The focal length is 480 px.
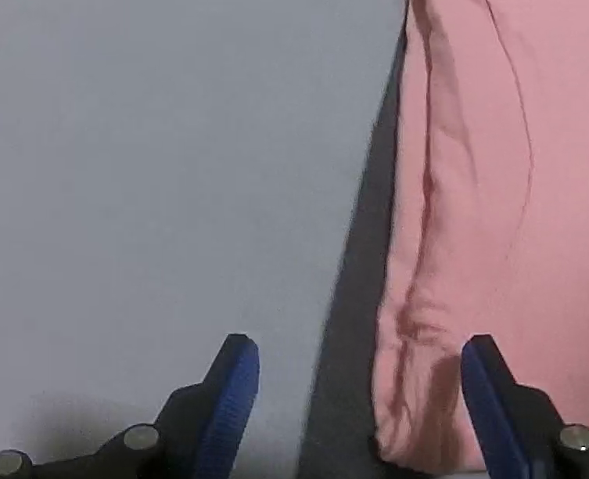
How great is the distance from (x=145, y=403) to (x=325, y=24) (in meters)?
0.187

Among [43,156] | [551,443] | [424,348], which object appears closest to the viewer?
[551,443]

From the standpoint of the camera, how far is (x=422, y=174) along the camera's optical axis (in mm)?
179

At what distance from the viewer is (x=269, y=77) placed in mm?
202

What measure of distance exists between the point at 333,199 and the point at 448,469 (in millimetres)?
102

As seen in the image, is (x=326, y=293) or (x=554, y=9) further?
(x=554, y=9)

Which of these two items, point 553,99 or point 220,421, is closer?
point 220,421

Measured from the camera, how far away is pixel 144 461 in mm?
74

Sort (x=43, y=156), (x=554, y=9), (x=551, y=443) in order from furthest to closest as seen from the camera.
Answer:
(x=554, y=9), (x=43, y=156), (x=551, y=443)

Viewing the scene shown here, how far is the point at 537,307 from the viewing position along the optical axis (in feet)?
0.501

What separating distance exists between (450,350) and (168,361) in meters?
0.088

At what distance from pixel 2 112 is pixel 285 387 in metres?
0.165

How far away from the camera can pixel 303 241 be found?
0.553 ft

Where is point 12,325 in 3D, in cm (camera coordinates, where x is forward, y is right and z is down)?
(14.4, -9.7, 3.0)

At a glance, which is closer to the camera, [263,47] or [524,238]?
[524,238]

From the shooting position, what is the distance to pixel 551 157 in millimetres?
182

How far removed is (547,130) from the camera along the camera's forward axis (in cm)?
18.9

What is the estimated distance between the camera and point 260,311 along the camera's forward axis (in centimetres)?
15.6

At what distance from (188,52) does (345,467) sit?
18.0 cm

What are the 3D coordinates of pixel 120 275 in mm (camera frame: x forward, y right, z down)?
(156, -59, 12)

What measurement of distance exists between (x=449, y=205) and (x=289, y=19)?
12.6 cm

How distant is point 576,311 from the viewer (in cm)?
15.4

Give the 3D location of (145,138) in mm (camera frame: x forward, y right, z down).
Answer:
(181, -59, -39)
